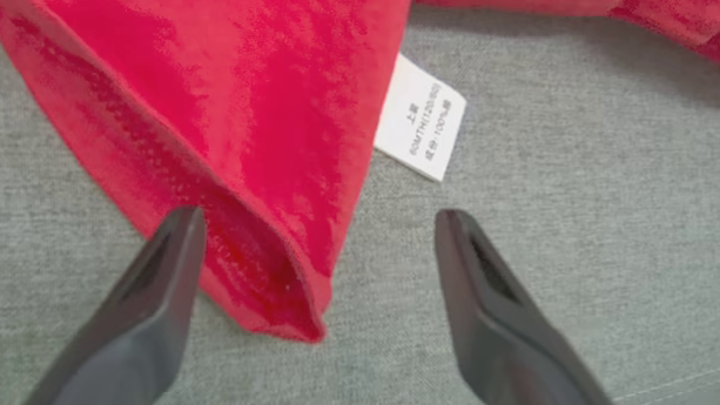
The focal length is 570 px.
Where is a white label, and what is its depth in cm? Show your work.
Pixel: (419, 115)
Opposite edges: (405, 166), (434, 76)
Size in pixels = √((434 − 405)² + (166 − 76)²) = 95 px
Real size ≈ 2.7 cm
Depth = focal length × real size ÷ size in pixels = 570 × 2.7 ÷ 95 = 16.2 cm
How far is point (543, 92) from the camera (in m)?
0.173
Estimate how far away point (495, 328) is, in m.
0.077
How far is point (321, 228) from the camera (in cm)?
12.4
